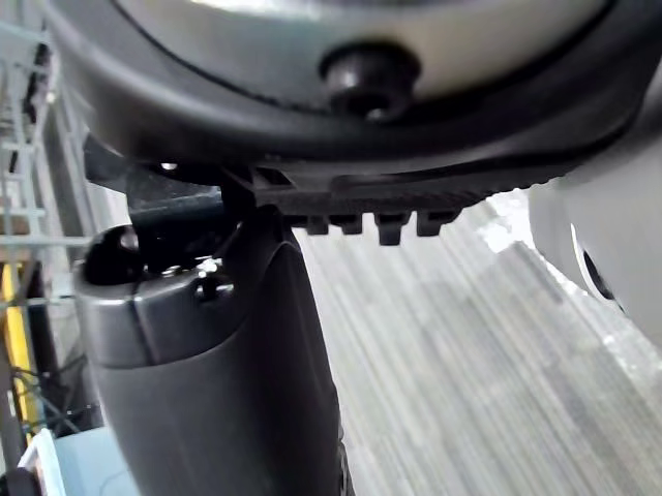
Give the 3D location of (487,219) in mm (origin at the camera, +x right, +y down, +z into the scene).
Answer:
(299, -66, 628)

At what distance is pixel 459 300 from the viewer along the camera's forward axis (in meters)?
0.68

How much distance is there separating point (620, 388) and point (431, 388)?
0.35 metres

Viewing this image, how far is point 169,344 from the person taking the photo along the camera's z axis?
0.05m

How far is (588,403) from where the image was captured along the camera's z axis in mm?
574

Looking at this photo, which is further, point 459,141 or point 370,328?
point 370,328

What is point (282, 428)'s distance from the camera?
0.07 m

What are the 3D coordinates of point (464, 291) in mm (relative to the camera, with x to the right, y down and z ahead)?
(270, 84, 668)

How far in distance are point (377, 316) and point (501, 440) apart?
370 mm

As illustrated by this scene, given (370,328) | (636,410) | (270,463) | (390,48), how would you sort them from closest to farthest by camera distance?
(390,48) < (270,463) < (636,410) < (370,328)

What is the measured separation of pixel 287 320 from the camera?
0.07m

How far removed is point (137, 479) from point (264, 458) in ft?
0.08

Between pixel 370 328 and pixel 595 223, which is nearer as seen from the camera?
pixel 595 223

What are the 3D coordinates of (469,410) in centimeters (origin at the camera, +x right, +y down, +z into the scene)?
(29.4, 35.6, 70.5)

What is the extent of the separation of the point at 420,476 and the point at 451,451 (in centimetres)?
13.2

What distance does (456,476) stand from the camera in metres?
0.75

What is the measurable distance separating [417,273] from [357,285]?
0.550 ft

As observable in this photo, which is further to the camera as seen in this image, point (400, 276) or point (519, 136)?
point (400, 276)

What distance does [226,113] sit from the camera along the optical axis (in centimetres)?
4.6

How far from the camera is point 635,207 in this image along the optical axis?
0.241 feet

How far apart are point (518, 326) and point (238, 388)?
68.6 cm

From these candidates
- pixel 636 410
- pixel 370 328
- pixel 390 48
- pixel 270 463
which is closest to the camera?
pixel 390 48

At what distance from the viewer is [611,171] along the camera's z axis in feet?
0.25
